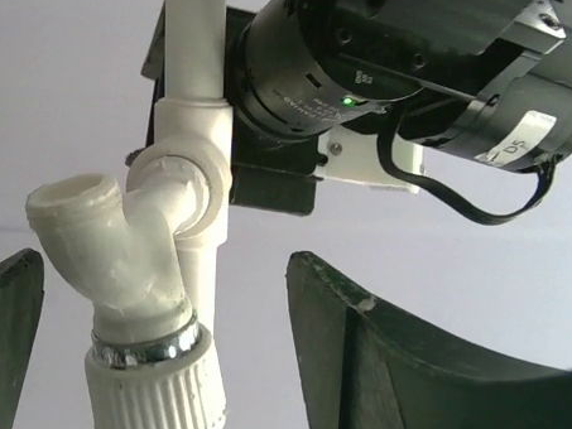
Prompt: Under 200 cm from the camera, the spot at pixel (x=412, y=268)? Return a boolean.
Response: true

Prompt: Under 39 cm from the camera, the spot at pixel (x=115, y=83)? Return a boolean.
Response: false

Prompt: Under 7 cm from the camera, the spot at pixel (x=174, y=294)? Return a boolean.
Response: false

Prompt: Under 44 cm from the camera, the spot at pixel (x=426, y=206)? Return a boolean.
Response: false

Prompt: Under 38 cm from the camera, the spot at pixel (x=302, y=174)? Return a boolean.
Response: true

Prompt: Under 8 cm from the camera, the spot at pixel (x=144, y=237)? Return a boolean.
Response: false

